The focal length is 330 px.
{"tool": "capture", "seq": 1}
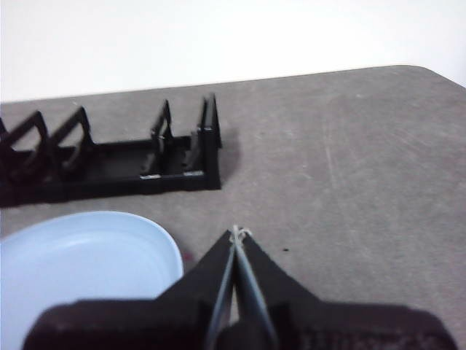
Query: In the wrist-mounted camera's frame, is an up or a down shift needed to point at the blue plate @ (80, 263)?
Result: Nudge it down.
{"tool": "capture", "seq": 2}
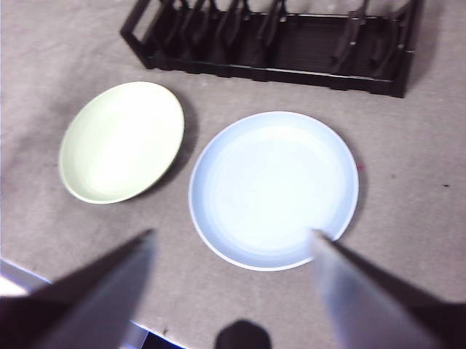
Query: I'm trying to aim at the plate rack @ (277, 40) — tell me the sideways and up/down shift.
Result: Correction is 0.057 m to the right and 0.079 m up.
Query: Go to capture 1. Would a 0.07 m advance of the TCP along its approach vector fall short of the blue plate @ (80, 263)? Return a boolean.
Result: True
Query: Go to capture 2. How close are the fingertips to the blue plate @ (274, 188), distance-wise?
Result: About 0.275 m from the blue plate @ (274, 188).
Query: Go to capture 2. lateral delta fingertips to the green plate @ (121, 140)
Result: 0.178 m to the left to line up with the green plate @ (121, 140).
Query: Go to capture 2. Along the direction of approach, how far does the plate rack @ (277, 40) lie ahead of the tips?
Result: Around 0.409 m forward.
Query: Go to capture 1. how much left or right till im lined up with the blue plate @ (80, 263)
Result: It's 0.143 m to the left.
